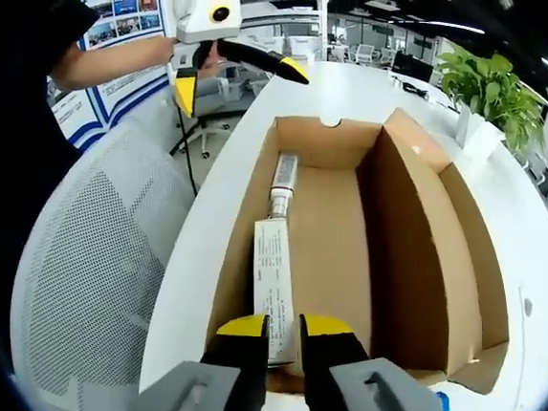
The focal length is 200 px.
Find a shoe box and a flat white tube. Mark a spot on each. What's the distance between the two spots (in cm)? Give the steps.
Shoe box: pixel (361, 239), depth ≈ 23.2 cm
Flat white tube: pixel (272, 287), depth ≈ 13.1 cm
Difference in the image plane ≈ 10.4 cm
Depth difference = 23.2 − 13.1 = 10.1 cm
Distance = √(difference in the image plane² + depth difference²) = √(10.4² + 10.1²) = 14.5 cm
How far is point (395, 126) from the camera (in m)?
0.230
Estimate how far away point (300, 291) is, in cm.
20.0
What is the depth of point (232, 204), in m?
0.278
